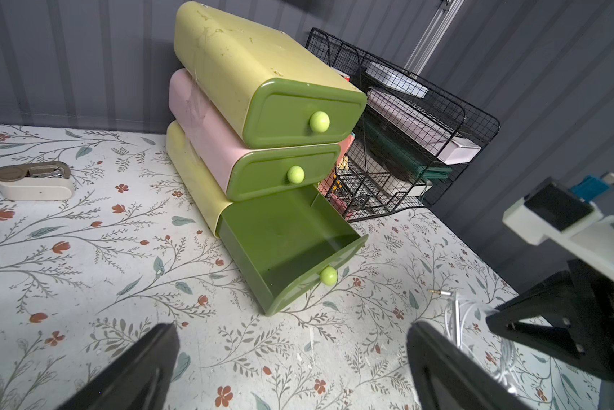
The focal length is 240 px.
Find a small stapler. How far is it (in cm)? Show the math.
Location: (40, 181)
Edge pixels: (32, 163), (34, 200)
Apparent span = sqrt((34 - 32)^2 + (200 - 163)^2) = 37 px
Physical span: about 4.4 cm
Distance = focal length * physical span / apparent span = 240 * 4.4 / 37 = 28.5 cm
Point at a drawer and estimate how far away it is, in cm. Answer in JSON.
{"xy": [270, 86], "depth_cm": 22.4}
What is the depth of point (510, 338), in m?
0.24
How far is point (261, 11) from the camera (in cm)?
46.3
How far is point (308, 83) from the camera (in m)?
0.25
